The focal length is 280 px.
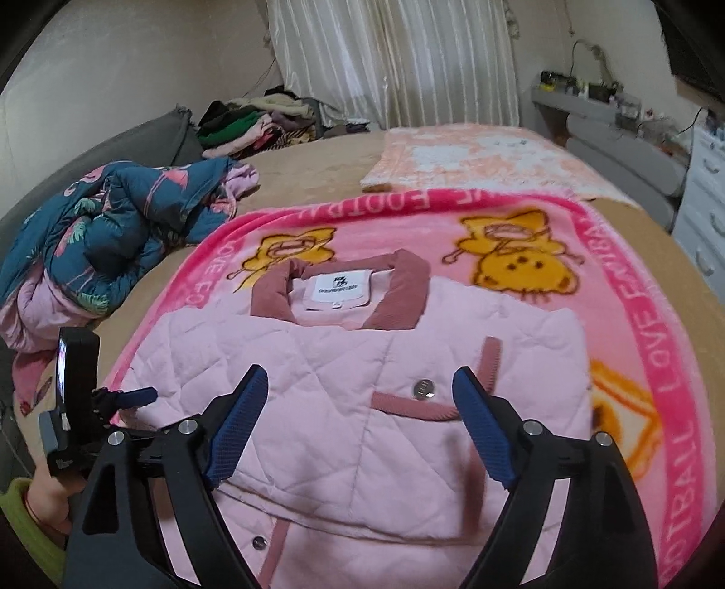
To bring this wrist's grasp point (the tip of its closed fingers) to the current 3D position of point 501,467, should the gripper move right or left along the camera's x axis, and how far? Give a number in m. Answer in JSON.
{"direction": "right", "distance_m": 0.042}

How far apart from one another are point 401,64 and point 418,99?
14.85 inches

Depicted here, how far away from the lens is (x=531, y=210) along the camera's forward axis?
0.42 m

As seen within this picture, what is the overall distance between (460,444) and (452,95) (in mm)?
2674

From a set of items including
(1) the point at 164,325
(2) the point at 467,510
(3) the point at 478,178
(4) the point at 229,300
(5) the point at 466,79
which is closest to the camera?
(2) the point at 467,510

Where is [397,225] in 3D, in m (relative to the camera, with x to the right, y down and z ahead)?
(0.066, -0.130, 0.491)

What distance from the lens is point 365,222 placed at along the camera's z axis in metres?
0.52

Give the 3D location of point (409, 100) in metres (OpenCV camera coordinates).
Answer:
(0.428, -1.733, 1.968)

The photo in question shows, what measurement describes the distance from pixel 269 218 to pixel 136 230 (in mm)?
451

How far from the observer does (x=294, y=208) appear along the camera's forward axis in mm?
645

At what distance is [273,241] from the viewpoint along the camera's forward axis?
21.72 inches

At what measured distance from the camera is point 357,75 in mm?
1890

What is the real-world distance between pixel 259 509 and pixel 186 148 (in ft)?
7.06

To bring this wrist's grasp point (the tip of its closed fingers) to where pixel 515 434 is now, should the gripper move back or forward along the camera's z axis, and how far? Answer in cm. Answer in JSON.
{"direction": "back", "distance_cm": 5.9}

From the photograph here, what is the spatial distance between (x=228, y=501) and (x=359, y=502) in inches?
5.24

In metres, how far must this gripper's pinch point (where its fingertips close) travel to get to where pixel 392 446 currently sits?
0.07

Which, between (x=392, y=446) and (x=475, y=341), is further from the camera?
(x=475, y=341)

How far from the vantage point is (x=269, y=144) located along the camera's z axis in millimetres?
1693

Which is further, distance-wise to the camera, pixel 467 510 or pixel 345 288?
pixel 345 288

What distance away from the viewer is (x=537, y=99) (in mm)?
1643

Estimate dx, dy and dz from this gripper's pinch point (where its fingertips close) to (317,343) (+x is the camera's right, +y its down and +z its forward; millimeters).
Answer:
(-37, 2, 99)

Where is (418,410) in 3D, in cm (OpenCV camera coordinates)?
(4.0, 7.9, 18.1)

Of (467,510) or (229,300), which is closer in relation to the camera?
(467,510)

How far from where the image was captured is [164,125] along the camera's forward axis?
1.29 m

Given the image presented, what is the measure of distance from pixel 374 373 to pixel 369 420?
0.04 m

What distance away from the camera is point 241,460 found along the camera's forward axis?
0.16 m

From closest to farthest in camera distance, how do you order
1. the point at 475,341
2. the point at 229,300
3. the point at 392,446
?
the point at 392,446, the point at 475,341, the point at 229,300
